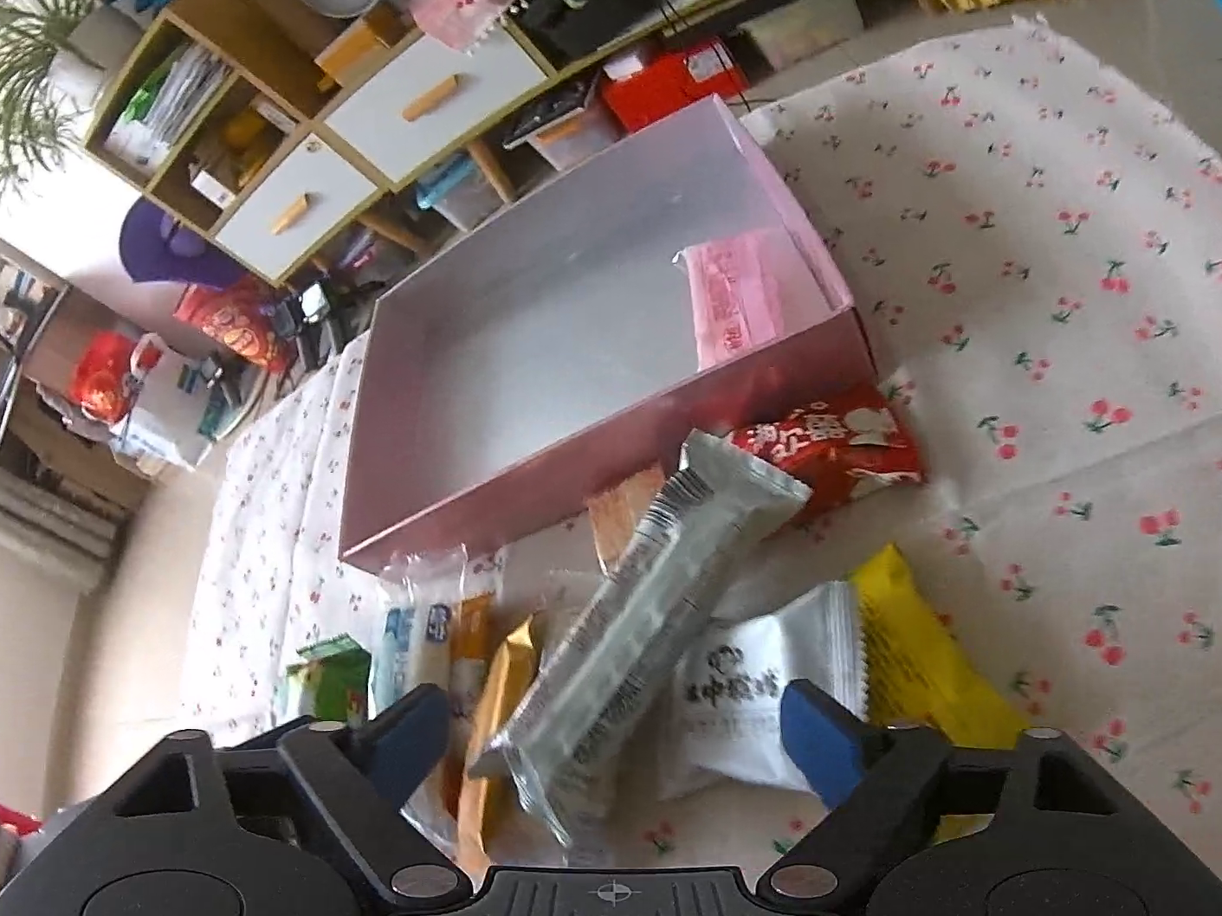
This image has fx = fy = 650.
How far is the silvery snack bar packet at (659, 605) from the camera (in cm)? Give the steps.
Physical size ≈ 13.9 cm
Edges: (525, 809), (757, 458)
Size in the image = √((757 − 525)² + (809 − 458)²) = 421 px
Distance from the camera = focal length × physical size ÷ size in the image = 650 × 13.9 ÷ 421 = 21.5 cm
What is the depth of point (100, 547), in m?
1.937
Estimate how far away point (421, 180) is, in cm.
108.9
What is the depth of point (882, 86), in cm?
28.6
